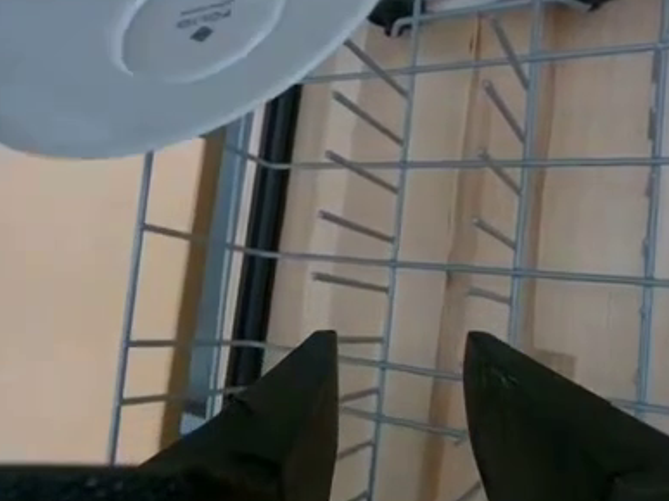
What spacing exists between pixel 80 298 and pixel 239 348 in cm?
20.0

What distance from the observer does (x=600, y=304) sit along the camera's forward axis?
1.095 feet

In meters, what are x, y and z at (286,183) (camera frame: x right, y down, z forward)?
(-0.038, -0.052, 0.442)

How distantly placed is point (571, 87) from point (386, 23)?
0.142 metres

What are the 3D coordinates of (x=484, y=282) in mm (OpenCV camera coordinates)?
(99, 21, 368)

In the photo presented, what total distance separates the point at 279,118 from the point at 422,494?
29.4 cm

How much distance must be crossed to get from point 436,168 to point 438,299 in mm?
92

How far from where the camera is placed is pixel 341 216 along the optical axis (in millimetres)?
420

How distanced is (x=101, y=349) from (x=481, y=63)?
406 mm

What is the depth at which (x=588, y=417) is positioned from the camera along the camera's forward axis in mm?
69

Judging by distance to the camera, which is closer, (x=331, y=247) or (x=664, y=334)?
(x=664, y=334)

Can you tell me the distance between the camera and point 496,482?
8.6 centimetres

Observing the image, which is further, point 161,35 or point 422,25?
point 422,25

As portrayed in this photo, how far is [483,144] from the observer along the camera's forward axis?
379 millimetres

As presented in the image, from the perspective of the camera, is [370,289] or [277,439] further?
[370,289]

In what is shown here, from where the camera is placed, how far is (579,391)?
0.252 feet

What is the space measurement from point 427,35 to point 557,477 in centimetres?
38.8

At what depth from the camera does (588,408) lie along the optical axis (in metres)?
0.071

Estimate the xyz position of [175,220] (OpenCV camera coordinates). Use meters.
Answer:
(-0.140, -0.027, 0.494)

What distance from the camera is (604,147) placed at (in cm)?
34.4

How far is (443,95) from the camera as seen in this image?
39.6cm

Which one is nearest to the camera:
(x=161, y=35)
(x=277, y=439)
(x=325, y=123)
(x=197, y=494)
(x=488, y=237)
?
(x=197, y=494)

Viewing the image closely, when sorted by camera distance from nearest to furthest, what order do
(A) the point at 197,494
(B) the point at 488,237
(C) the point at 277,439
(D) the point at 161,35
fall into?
(A) the point at 197,494 < (C) the point at 277,439 < (D) the point at 161,35 < (B) the point at 488,237
